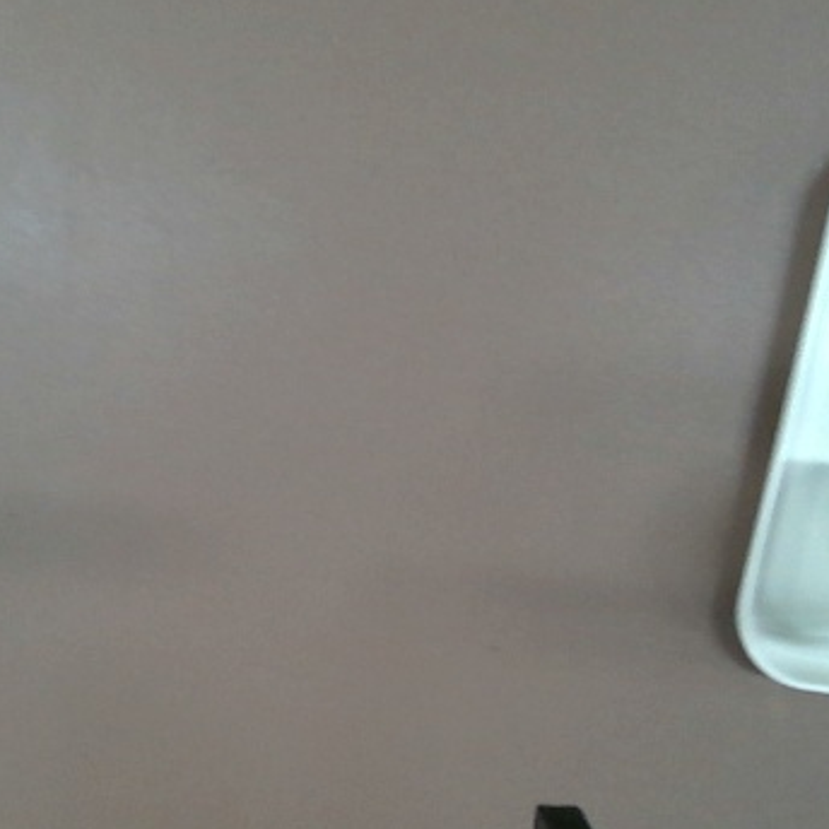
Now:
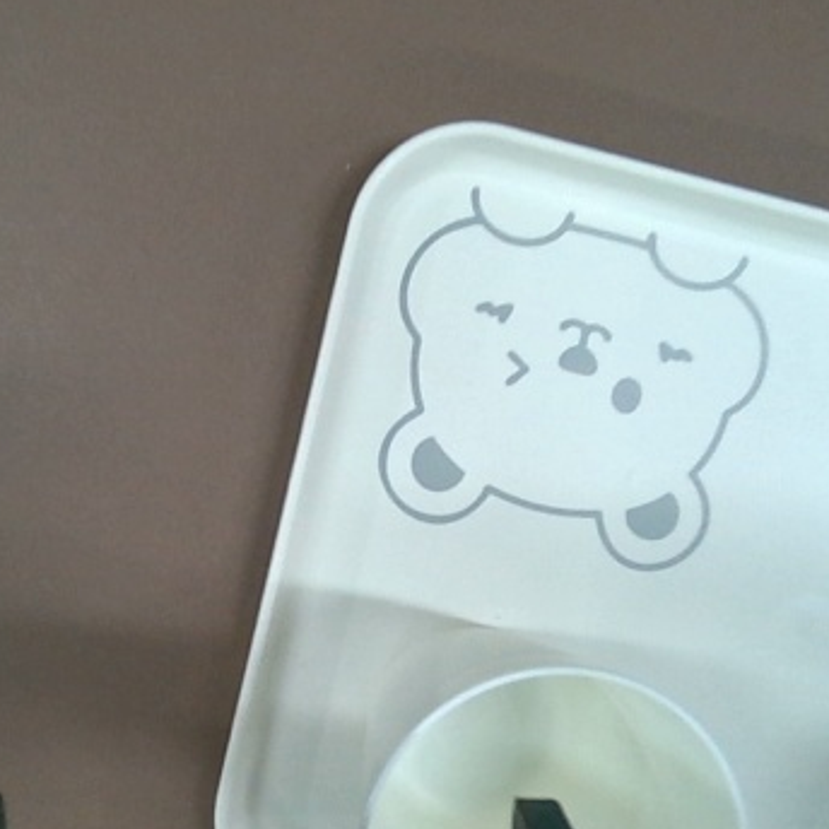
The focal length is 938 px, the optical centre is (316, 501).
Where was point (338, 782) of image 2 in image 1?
[814, 591]
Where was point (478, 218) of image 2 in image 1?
out of view
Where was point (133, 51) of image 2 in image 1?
[663, 101]
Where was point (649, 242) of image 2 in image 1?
out of view
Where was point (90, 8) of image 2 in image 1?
[632, 74]
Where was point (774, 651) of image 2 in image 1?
out of view
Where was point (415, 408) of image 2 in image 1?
out of view
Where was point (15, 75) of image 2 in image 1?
[581, 128]
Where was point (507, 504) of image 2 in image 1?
out of view
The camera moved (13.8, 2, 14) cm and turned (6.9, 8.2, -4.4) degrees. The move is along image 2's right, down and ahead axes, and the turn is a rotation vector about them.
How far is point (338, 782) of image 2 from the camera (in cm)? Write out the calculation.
Match in image 1: (814, 591)
Lens distortion: small
Without the rotation = (814, 591) rotated by (-6.9, -8.2, 4.4) degrees = (649, 729)
Parallax in x = 649 - 338 = 311 px
Pixels from centre = 649 - 316 = 333 px
Depth = (focal length * move right - pixels from centre * move ahead) / parallax = (938 * 13.8 - 333 * 14) / 311 = (12944.4 - 4662) / 311 = 8282.4 / 311 = 26.6 cm
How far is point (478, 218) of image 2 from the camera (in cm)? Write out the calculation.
Match in image 1: out of view, so can't triangulate
Depth by eye: about 25.1 cm
